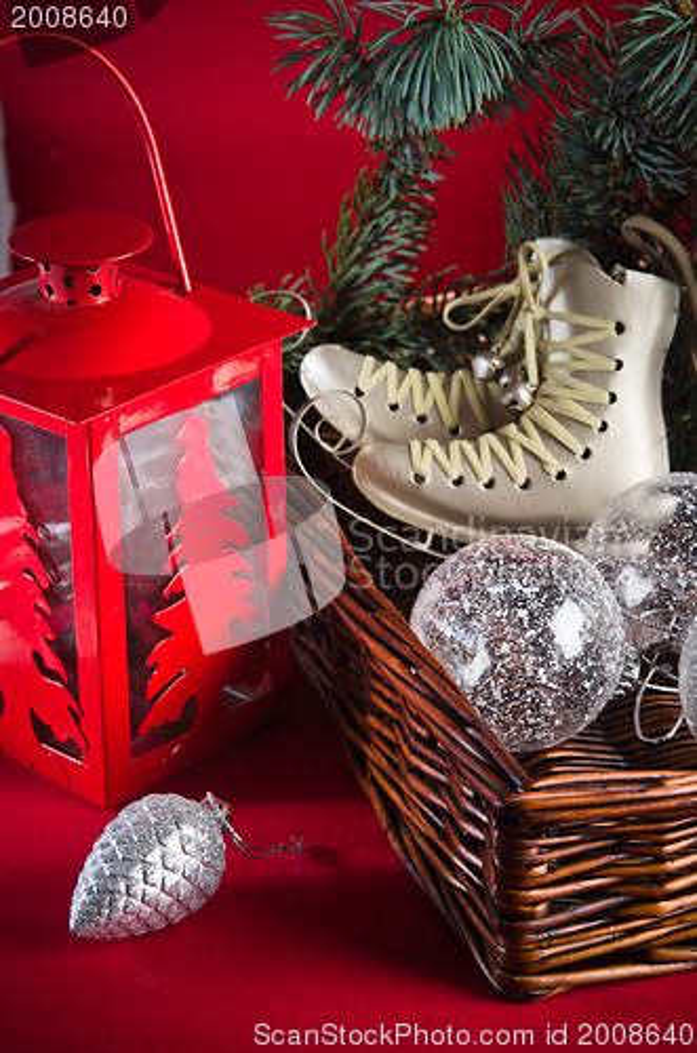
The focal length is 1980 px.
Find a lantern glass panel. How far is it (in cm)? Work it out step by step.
Location: (194, 561)
Opposite edges: (173, 738), (207, 401)
Apparent size = sqrt((207 - 173)**2 + (738 - 401)**2) = 339 px
Physical size ~ 13.1 cm
Distance = focal length * physical size / apparent size = 1980 * 13.1 / 339 = 76.5 cm
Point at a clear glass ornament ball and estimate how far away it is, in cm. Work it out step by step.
Location: (525, 637)
Opposite edges: (457, 552), (592, 719)
Apparent size = sqrt((592 - 457)**2 + (719 - 552)**2) = 215 px
Physical size ~ 7.6 cm
Distance = focal length * physical size / apparent size = 1980 * 7.6 / 215 = 70.0 cm
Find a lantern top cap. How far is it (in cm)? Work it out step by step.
Location: (81, 239)
Opposite edges: (9, 243), (152, 234)
Apparent size = sqrt((152 - 9)**2 + (243 - 234)**2) = 143 px
Physical size ~ 5.3 cm
Distance = focal length * physical size / apparent size = 1980 * 5.3 / 143 = 73.4 cm
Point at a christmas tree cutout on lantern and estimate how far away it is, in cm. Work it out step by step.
Location: (198, 588)
Opposite edges: (182, 719), (207, 424)
Apparent size = sqrt((207 - 182)**2 + (719 - 424)**2) = 296 px
Physical size ~ 11.5 cm
Distance = focal length * physical size / apparent size = 1980 * 11.5 / 296 = 76.9 cm
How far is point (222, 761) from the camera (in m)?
0.809
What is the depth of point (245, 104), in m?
1.033
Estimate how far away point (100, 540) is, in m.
0.723
